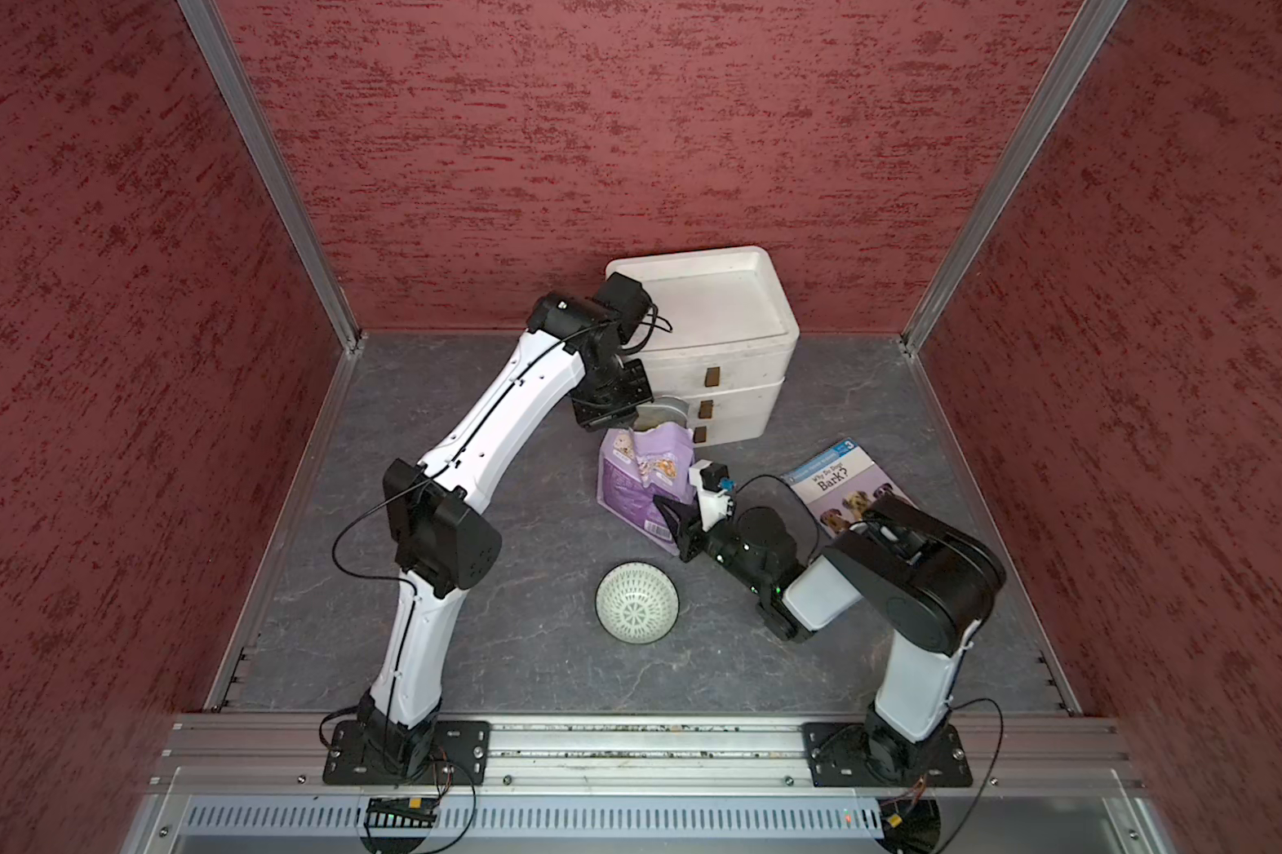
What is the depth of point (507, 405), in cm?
55.4
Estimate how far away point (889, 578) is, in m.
0.509
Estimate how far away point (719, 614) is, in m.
0.873
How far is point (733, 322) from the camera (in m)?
0.917
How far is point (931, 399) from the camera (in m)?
1.206
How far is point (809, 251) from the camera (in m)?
1.111
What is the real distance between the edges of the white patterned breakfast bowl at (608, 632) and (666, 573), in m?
0.117
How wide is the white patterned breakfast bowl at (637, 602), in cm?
11.6
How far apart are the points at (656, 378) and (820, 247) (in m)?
0.457
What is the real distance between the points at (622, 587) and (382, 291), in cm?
75.3
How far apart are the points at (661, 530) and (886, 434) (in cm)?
49.0
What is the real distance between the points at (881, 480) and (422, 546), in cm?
77.5
